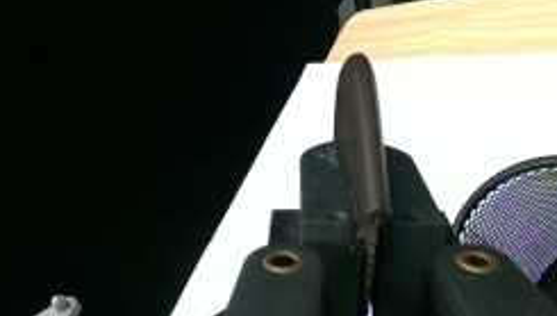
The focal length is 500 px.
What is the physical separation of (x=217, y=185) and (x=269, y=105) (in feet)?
0.930

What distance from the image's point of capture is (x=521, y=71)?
373mm

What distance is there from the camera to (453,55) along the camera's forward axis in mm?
439

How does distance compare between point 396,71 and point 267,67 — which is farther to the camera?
point 267,67

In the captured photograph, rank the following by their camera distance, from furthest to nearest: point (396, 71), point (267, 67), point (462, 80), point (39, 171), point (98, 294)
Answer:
point (267, 67)
point (98, 294)
point (39, 171)
point (396, 71)
point (462, 80)

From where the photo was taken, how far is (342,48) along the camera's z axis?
2.025 ft

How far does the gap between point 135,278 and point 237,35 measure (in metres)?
0.695

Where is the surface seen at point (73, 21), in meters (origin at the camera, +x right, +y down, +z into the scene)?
(-0.448, -0.301, 1.113)

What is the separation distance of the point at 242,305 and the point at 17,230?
118.3 cm

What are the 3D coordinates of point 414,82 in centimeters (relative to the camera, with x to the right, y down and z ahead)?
(12.8, -7.1, 45.6)

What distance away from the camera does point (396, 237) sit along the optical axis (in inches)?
3.14

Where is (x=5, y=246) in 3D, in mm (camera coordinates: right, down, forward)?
(-580, 189, 1090)

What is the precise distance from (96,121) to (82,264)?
33.6cm

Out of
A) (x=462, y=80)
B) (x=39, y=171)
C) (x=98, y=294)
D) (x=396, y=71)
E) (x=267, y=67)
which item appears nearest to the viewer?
(x=462, y=80)

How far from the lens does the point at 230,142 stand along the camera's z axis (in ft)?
4.575

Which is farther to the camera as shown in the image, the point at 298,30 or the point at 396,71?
the point at 298,30

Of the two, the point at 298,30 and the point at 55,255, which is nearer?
the point at 55,255

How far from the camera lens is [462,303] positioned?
6.3 cm

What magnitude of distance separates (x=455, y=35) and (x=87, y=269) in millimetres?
1024

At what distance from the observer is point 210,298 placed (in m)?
0.520

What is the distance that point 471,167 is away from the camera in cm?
36.4

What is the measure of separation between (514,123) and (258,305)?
344 millimetres

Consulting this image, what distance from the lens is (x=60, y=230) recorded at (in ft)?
3.769
